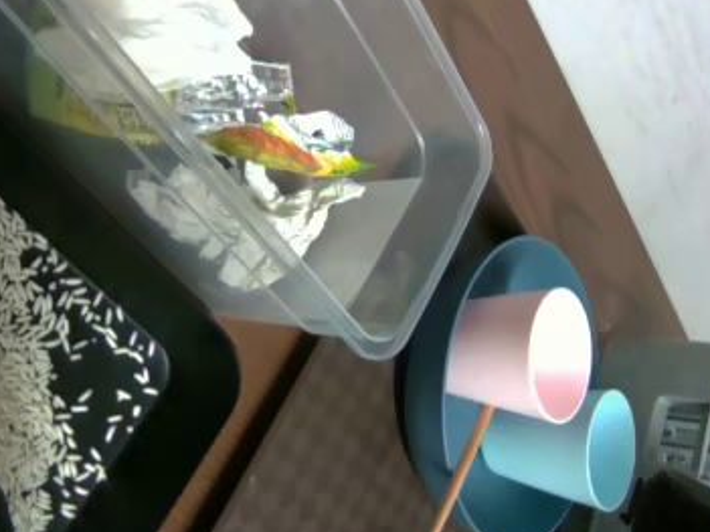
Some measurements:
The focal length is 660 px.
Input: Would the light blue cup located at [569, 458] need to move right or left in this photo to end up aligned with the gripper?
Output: Left.
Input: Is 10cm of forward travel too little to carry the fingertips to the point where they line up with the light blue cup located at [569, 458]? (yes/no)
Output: Yes.
